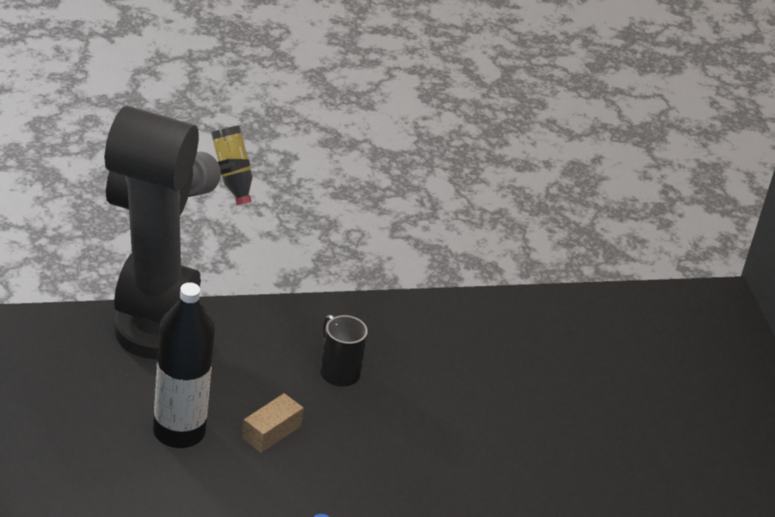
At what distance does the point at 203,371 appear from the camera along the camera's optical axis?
3.103 metres

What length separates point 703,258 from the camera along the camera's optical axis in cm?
515.5

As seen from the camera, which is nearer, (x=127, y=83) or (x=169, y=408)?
(x=169, y=408)

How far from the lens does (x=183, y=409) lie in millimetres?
3140

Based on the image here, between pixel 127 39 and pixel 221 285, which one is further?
pixel 127 39

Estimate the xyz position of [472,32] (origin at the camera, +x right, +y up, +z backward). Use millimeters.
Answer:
(260, 688, -5875)

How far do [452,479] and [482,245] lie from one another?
190.9 centimetres

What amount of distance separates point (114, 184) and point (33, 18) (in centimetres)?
249.7

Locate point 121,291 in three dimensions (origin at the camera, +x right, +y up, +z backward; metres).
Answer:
(-0.455, -0.056, -3.298)

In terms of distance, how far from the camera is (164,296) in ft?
10.777

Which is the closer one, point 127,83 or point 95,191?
point 95,191

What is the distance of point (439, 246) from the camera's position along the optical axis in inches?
199.01

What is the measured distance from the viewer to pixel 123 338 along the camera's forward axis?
3348 millimetres

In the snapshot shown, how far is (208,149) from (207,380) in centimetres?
219.0

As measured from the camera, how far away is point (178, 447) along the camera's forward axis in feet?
10.480

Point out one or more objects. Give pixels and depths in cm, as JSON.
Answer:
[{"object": "box", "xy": [272, 422], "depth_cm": 320.5}]

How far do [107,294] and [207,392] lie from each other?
164.5 centimetres

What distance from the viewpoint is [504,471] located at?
3.249m
